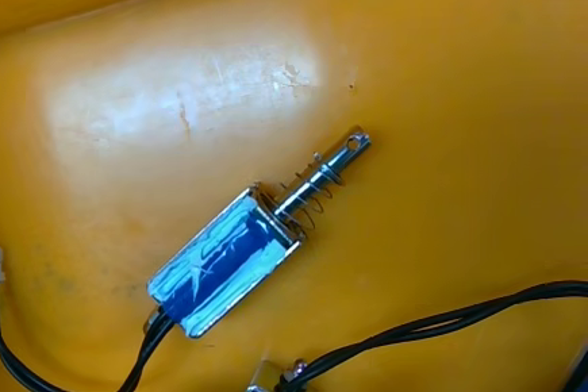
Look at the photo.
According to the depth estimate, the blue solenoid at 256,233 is ten centimetres from the camera.
